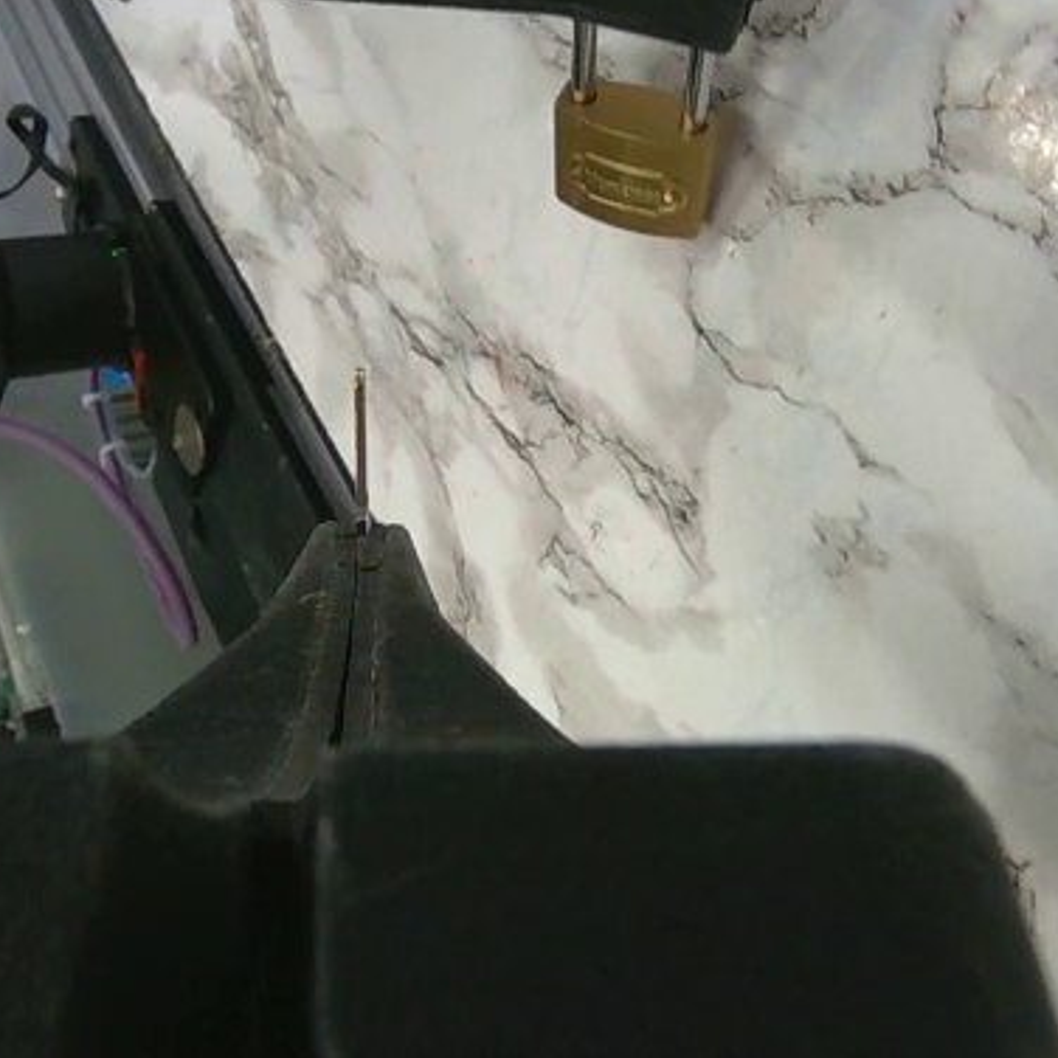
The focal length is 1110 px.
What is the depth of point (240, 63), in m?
0.388
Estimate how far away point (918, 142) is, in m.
0.176
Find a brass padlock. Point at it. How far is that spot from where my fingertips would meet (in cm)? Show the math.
Where the fingertips would meet: at (367, 546), depth ≈ 14.9 cm
Brass padlock: at (637, 167), depth ≈ 20.6 cm
Ahead = object depth - fingertip depth = 20.6 - 14.9 = 5.7 cm
Right of the fingertips ≈ 4.8 cm
Down from the fingertips ≈ -6.3 cm
Straight-line distance = √(ahead² + right² + down²) = √(5.7² + 4.8² + (-6.3)²) = 9.8 cm
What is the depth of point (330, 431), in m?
0.372
